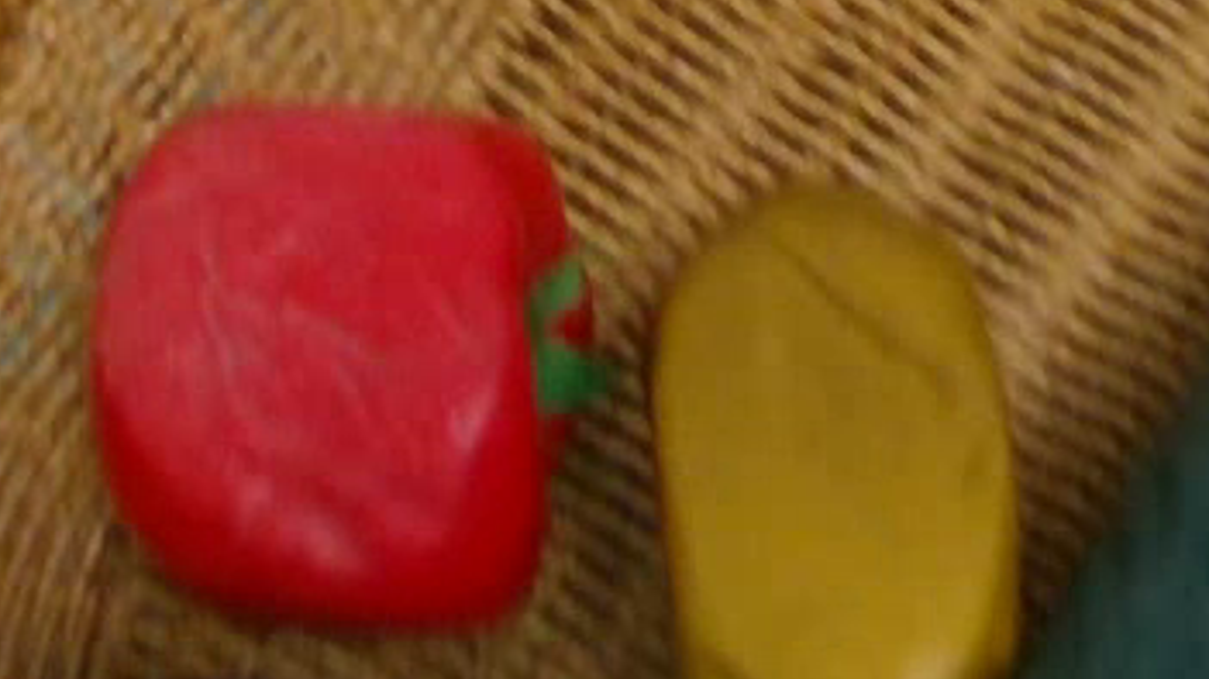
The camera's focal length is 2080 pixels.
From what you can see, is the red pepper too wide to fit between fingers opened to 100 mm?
no
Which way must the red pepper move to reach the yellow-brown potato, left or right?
right
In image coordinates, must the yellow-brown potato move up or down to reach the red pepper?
up
